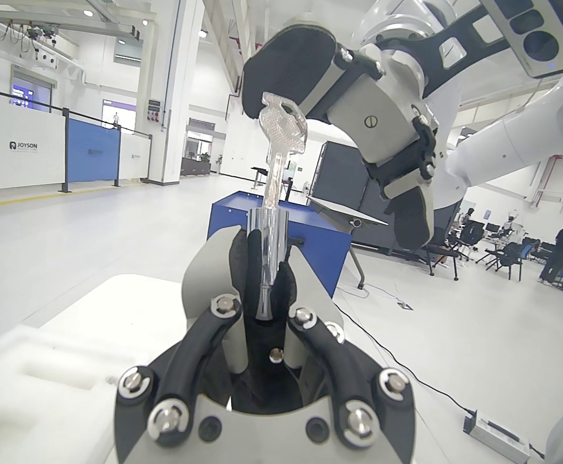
Input: Tell me how far into the scene the lock at (266, 270) sits, measured from the camera. I need it in m. Leave out the unit.
Output: 0.1
Input: what is distance between point (461, 379) and the key at (282, 128)
I need it in m. Leave out the unit.
Output: 2.1
Input: How far apart are the lock at (266, 270) and point (210, 115) in real space, point to point? I need it in m. Leave out the unit.
Output: 7.8
